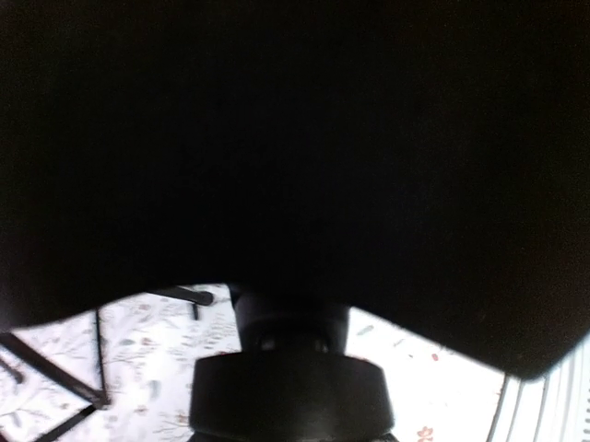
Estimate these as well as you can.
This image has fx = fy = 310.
Could you check which is nearer to the camera, pixel <59, 354> or pixel <41, 370>? Answer in a sentence.
Answer: From the camera's viewpoint, the closer of pixel <59, 354> and pixel <41, 370> is pixel <41, 370>.
What's the additional depth of pixel <147, 370> compared with pixel <491, 412> (meters)? Answer in a sentence.
Answer: Along the optical axis, pixel <147, 370> lies beyond pixel <491, 412> by 0.090 m.
Verify: pixel <425, 389> has smaller depth from the camera than pixel <193, 366>. (yes/no)
Answer: Yes.
